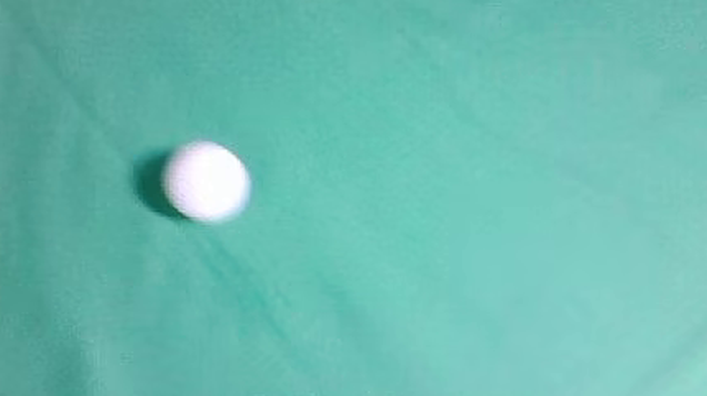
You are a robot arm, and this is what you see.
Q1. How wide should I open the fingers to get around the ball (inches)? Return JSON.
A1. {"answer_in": 2.0}

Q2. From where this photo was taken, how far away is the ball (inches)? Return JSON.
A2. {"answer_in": 17.7}

